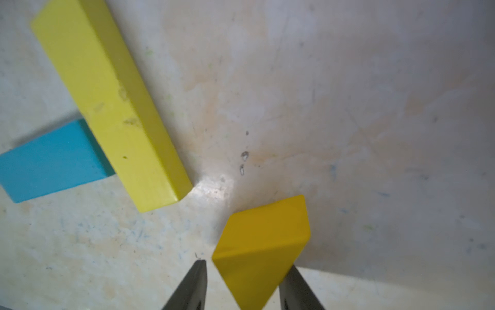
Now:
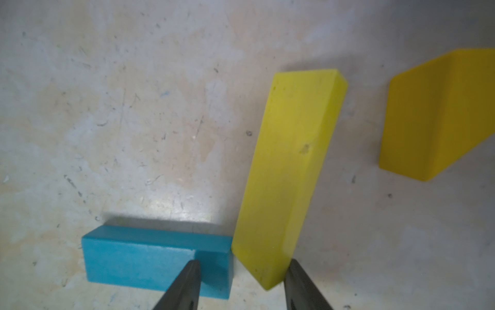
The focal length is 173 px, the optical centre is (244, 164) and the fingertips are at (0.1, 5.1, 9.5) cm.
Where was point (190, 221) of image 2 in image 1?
[63, 116]
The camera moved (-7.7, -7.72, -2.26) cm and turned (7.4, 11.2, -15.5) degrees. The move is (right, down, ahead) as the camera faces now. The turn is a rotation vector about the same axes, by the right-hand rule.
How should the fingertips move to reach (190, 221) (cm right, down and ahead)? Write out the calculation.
Same point in image 1: (63, 116)
Lens distortion: small
Corrected for the turn = (63, 116) rotated by (-7.4, -11.2, 15.5) degrees = (10, 70)
Shift in x = 10 - 190 = -180 px
Pixels from centre = 10 - 244 = -234 px
Depth = (focal length × move right - pixels from centre × move ahead) / shift = (173 × (-7.7) - (-234) × (-2.26)) / (-180) = (-1332.1 - 528.84) / (-180) = -1860.94 / (-180) = 10.3 cm
Right of the camera ≈ -3.2 cm
Down from the camera ≈ 3.1 cm
Offset = (right, down, depth) - fingertips = (-3.2, 3.1, 10.3) - (0.1, 5.1, 9.5) = (-3.3, -2.0, 0.8) cm
Would closing now pinch that exact spot? no
